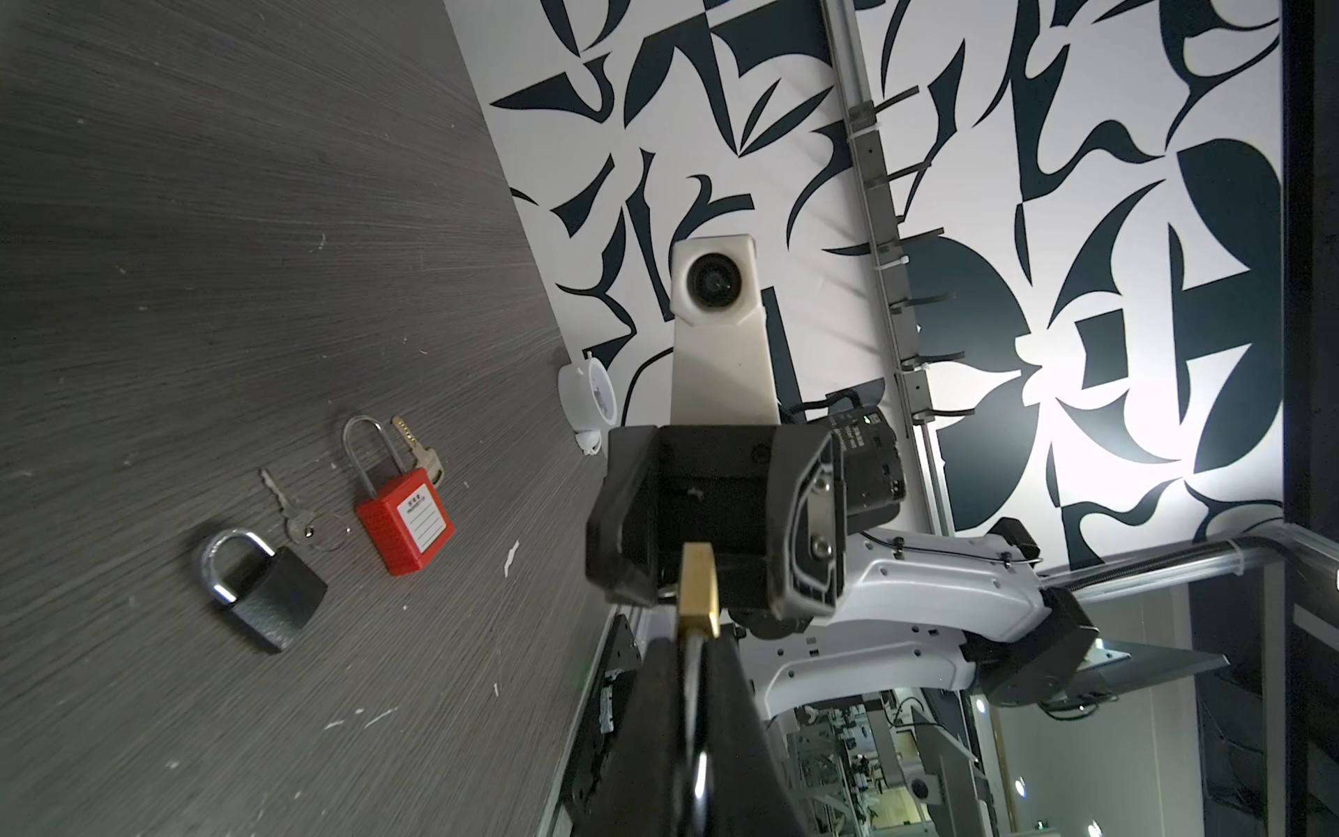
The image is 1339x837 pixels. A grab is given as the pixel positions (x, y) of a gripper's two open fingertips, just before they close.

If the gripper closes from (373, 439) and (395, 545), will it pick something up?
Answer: No

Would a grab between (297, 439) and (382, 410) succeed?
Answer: No

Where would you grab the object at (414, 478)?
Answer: [[391, 586], [404, 452]]

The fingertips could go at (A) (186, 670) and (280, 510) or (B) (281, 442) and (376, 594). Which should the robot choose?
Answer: A

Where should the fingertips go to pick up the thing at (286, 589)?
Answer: [[198, 649], [293, 533]]

